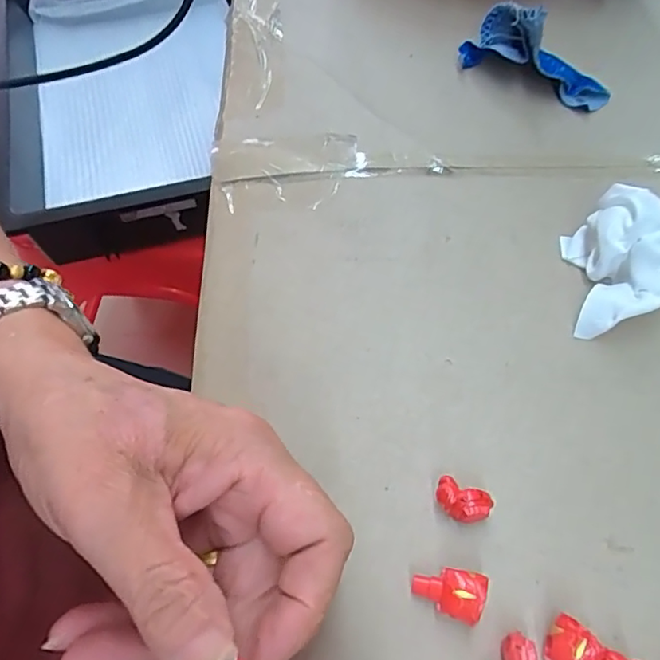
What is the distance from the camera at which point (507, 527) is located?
21.9 centimetres

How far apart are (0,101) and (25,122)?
0.071 metres

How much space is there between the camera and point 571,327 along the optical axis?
0.255m

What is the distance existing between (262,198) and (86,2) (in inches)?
24.61

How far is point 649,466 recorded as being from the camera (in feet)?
0.752

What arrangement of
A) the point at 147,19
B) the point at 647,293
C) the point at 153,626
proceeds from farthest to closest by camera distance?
the point at 147,19, the point at 647,293, the point at 153,626

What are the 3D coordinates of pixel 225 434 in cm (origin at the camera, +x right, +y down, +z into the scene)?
(-3.2, 3.2, 17.4)

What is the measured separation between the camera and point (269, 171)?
1.013 ft

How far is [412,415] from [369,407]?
0.018 metres

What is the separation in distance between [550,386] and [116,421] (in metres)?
0.174

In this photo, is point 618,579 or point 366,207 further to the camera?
point 366,207

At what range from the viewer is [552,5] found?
0.421 m

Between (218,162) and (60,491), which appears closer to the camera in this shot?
(60,491)

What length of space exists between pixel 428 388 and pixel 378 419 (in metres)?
0.026

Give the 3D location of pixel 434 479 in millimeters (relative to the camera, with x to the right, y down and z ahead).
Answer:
(42, 60, 229)

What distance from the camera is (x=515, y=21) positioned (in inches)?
12.65

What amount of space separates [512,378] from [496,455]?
0.115 ft

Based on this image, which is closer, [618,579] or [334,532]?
[334,532]

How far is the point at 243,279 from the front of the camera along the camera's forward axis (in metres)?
0.281

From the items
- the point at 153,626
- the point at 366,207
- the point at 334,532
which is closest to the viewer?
the point at 153,626

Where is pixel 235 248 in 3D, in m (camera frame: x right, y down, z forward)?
(-0.049, -0.042, 0.289)

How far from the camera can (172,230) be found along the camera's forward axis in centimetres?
58.0

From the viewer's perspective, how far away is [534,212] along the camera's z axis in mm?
291
